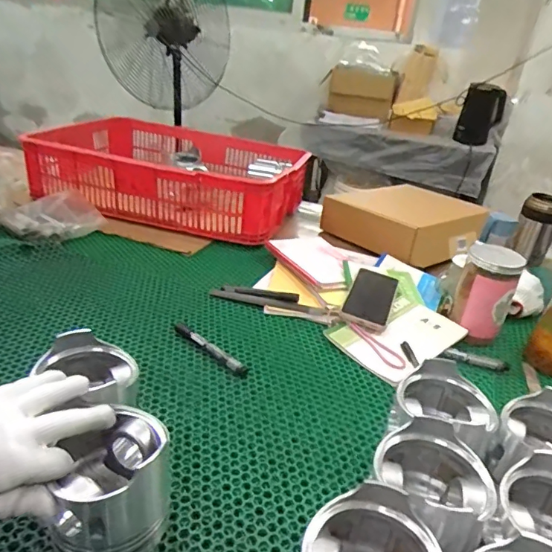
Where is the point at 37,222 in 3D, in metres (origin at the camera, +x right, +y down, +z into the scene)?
(-0.458, -0.102, 0.908)

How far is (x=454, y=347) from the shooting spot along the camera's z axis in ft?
2.44

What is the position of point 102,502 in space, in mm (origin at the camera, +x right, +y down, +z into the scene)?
(-131, 171, 357)

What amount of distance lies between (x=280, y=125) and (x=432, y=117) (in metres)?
0.74

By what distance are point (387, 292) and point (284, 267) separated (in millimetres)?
195

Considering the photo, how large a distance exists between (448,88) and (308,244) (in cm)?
194.4

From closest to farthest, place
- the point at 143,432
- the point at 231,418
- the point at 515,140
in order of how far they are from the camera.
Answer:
the point at 143,432
the point at 231,418
the point at 515,140

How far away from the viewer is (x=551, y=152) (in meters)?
2.32

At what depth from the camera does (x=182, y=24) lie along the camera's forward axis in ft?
6.10

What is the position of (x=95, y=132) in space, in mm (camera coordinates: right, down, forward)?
(-477, -381, 1250)

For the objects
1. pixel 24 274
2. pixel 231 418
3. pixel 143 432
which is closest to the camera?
pixel 143 432

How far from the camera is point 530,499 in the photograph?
1.464 feet

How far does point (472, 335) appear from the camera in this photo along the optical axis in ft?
2.49

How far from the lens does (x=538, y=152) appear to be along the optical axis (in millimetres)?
2318

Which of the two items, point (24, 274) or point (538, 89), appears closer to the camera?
point (24, 274)

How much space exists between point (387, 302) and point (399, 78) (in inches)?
76.64

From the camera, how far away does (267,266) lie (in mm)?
925

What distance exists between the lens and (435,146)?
2.19 m

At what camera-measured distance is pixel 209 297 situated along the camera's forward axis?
2.651 feet

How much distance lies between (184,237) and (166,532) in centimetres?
64.7

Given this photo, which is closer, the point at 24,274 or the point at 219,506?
the point at 219,506

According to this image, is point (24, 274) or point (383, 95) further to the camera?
point (383, 95)

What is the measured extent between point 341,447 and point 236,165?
2.956 ft
